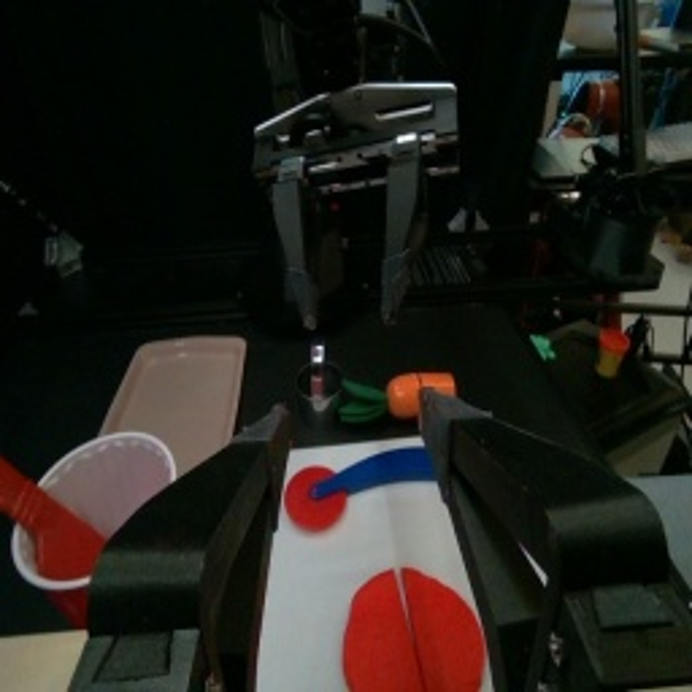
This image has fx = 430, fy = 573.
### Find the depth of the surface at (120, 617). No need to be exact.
7 centimeters.

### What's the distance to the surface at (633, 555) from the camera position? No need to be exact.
7 centimeters.

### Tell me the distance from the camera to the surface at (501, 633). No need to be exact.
10 centimeters.

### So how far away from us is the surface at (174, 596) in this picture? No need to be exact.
7 centimeters.

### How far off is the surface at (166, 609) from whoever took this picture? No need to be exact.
7 centimeters.

